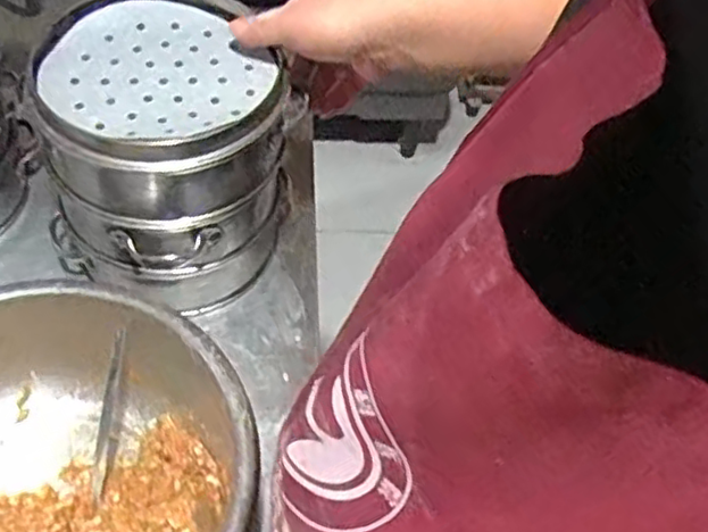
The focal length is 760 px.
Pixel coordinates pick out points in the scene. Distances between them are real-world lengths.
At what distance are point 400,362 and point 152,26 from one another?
1.647 feet

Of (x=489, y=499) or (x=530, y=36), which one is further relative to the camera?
(x=530, y=36)

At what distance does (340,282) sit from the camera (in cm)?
185.3

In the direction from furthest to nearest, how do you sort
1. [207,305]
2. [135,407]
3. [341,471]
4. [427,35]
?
1. [207,305]
2. [135,407]
3. [427,35]
4. [341,471]

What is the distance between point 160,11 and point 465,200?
0.413m

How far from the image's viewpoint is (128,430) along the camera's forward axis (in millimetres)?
600

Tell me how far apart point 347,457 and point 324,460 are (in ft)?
0.050

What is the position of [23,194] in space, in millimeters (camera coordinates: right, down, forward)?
(-331, -71, 752)

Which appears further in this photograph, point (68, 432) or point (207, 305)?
point (207, 305)

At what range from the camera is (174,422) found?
0.582 metres

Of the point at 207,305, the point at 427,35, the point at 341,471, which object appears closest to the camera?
the point at 341,471

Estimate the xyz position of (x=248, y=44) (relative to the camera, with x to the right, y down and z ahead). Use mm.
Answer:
(-83, -170, 602)

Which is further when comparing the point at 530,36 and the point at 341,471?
the point at 530,36

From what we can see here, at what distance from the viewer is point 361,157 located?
76.39 inches

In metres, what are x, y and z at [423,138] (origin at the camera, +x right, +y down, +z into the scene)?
(0.175, -0.326, 2.021)

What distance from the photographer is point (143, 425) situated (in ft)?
1.948

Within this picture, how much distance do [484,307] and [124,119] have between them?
455 mm

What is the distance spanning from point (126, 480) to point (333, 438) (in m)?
0.361

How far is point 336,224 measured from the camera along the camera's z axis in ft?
6.232

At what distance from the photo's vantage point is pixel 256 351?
0.658 meters

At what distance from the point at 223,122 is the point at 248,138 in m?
0.021

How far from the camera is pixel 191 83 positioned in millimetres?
588

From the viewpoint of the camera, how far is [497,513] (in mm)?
207
